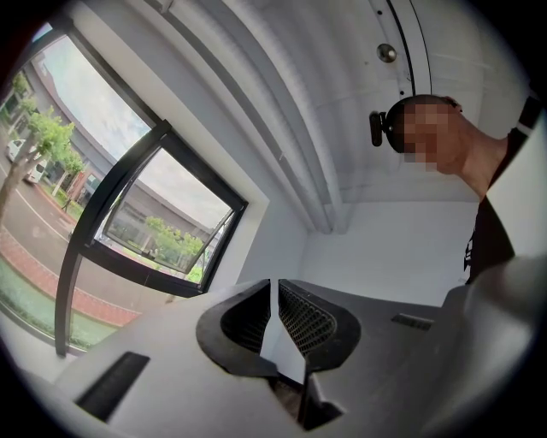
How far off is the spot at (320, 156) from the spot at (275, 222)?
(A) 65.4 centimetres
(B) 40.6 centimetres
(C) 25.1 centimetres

A

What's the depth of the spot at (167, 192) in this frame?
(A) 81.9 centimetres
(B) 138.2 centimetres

A

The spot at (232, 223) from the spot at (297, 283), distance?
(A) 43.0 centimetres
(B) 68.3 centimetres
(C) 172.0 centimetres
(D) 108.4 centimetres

D

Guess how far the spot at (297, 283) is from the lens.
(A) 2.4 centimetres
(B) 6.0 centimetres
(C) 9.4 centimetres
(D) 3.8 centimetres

C

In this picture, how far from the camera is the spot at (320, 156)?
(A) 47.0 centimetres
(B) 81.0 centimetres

B

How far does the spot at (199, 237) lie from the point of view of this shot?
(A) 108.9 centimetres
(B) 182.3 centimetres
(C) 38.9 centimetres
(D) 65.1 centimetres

A

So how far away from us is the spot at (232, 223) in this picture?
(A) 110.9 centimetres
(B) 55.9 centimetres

A

